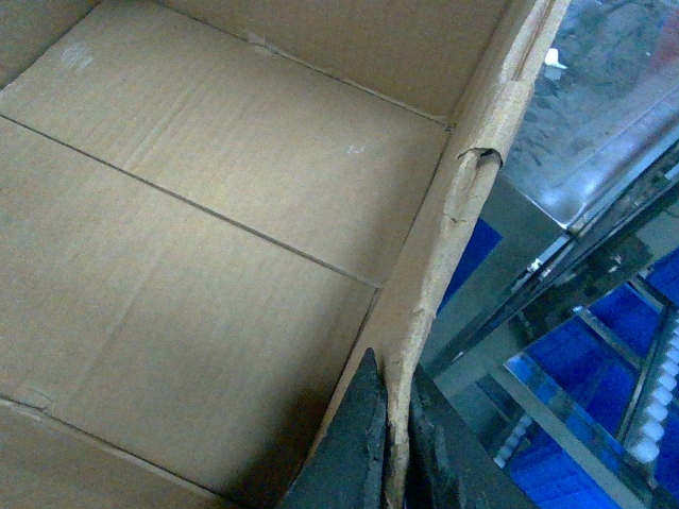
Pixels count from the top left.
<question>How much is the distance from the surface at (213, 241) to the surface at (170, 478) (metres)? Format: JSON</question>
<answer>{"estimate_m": 0.139}</answer>
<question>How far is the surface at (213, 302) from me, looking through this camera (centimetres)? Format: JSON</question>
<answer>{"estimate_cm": 26.2}</answer>
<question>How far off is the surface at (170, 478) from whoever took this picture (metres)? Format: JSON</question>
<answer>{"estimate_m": 0.224}</answer>
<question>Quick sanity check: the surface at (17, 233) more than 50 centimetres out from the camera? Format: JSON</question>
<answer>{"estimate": false}</answer>
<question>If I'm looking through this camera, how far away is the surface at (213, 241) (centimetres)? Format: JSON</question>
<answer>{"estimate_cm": 27.7}</answer>
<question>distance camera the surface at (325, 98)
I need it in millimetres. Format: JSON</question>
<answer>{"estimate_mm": 332}</answer>
